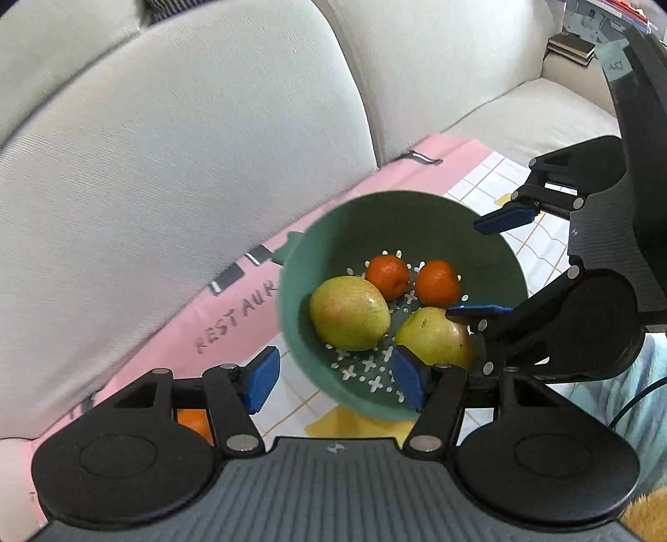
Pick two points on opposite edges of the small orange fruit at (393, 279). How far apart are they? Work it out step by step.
Physical span ≈ 4.3 cm
Edge pixels: (373, 258), (405, 292)
Span in pixels = √((405 − 373)² + (292 − 258)²) = 47 px
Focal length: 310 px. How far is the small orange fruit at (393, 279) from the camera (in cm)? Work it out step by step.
Distance from the camera = focal length × physical span ÷ span in pixels = 310 × 4.3 ÷ 47 = 28.4 cm
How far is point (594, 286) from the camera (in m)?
0.100
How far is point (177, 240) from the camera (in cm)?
31.1
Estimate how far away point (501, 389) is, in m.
0.081
